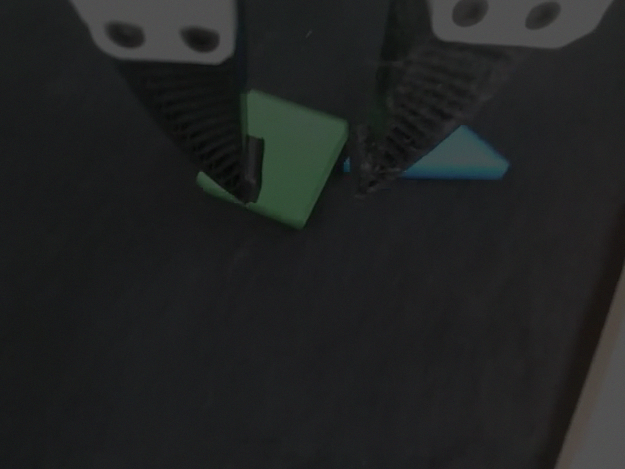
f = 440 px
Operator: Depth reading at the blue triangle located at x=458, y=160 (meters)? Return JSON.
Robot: {"value_m": 0.136}
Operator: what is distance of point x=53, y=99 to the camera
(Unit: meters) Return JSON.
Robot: {"value_m": 0.154}
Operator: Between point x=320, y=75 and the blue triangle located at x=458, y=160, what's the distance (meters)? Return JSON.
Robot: {"value_m": 0.055}
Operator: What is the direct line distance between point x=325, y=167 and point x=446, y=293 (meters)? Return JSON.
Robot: {"value_m": 0.051}
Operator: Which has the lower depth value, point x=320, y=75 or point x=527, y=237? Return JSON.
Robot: {"value": "point x=527, y=237"}
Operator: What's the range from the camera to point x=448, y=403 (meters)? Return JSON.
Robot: {"value_m": 0.118}
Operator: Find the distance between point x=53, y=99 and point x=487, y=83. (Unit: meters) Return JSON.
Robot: {"value_m": 0.143}
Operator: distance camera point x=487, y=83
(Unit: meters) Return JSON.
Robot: {"value_m": 0.087}
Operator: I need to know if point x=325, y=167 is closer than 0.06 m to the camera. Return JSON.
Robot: {"value": false}
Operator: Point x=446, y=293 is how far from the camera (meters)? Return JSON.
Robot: {"value_m": 0.127}
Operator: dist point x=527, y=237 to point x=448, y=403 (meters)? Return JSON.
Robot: {"value_m": 0.053}
